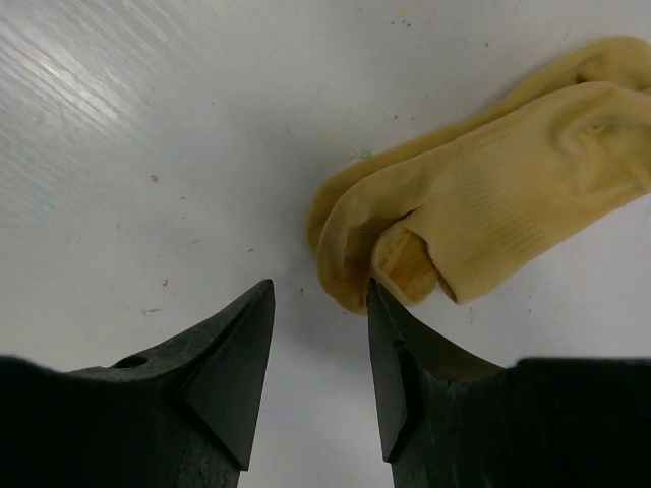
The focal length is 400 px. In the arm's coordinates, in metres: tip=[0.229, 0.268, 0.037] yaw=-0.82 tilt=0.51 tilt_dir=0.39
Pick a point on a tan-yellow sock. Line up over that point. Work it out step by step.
Tan-yellow sock: at (473, 207)
Where the gripper would land: (313, 270)
Offset right in the picture: about 0.069 m
Offset up in the picture: about 0.022 m
Picture right, in the arm's axes = (cos(yaw), sin(yaw)) = (cos(-0.82), sin(-0.82)) = (0.682, -0.731)
Picture up, in the arm's axes = (-sin(yaw), cos(yaw)) = (0.731, 0.682)
Move = offset right * picture right + offset up * picture up = 0.069 * (0.682, -0.731) + 0.022 * (0.731, 0.682) = (0.063, -0.035) m
Target = tip + move = (0.229, 0.268) + (0.063, -0.035) = (0.292, 0.233) m
Length of the move = sqrt(0.063^2 + (-0.035)^2) = 0.072 m
Already lined up (within 0.02 m)? 0.072 >= 0.02, so no
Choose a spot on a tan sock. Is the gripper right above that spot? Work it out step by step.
Tan sock: at (615, 60)
Where the gripper would land: (313, 270)
Offset right in the picture: about 0.120 m
Offset up in the picture: about 0.080 m
Picture right, in the arm's axes = (cos(yaw), sin(yaw)) = (cos(-0.82), sin(-0.82)) = (0.682, -0.731)
Picture up, in the arm's axes = (-sin(yaw), cos(yaw)) = (0.731, 0.682)
Move = offset right * picture right + offset up * picture up = 0.120 * (0.682, -0.731) + 0.080 * (0.731, 0.682) = (0.140, -0.033) m
Target = tip + move = (0.229, 0.268) + (0.140, -0.033) = (0.369, 0.235) m
Length of the move = sqrt(0.140^2 + (-0.033)^2) = 0.144 m
Lined up (within 0.02 m)? 0.144 >= 0.02, so no
